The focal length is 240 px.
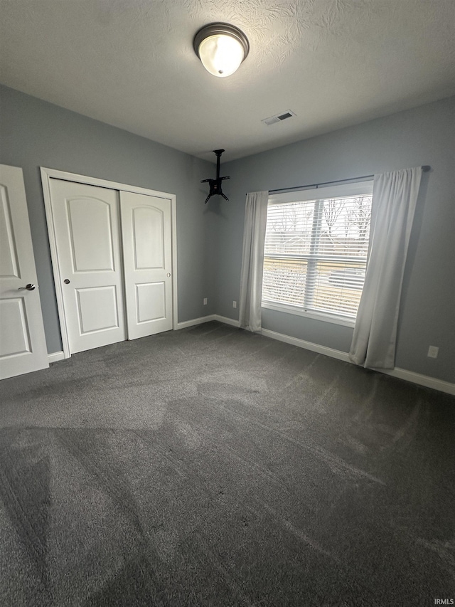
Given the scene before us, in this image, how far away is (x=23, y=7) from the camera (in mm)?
1407

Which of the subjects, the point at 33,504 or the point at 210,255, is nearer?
the point at 33,504

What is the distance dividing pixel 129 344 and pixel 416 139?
13.0 feet

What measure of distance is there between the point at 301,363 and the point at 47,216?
3.26 metres

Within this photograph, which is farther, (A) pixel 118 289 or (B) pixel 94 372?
(A) pixel 118 289

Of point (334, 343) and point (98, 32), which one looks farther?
point (334, 343)

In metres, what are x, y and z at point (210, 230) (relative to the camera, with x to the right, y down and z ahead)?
(-0.29, -1.26, 4.17)

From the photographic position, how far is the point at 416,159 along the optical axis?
233 centimetres

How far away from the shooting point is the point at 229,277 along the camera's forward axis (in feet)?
13.8

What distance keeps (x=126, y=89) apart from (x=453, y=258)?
3319 mm

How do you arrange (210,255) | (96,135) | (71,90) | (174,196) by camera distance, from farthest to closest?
(210,255)
(174,196)
(96,135)
(71,90)

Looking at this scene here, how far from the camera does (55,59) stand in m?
1.80

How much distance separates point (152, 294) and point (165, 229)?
98cm

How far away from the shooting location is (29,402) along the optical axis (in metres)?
2.10

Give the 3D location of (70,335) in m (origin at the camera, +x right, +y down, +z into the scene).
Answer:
(-1.90, 0.39, 2.93)

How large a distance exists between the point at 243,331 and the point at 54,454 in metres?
2.80

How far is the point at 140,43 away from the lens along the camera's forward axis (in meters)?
1.65

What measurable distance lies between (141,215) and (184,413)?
2.58 metres

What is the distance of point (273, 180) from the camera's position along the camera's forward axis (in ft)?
11.2

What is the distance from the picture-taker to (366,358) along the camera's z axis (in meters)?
2.79

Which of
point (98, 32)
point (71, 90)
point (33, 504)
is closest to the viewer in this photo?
point (33, 504)

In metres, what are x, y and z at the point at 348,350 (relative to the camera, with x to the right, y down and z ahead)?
(1.49, 0.58, 3.01)

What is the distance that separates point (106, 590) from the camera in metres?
0.98
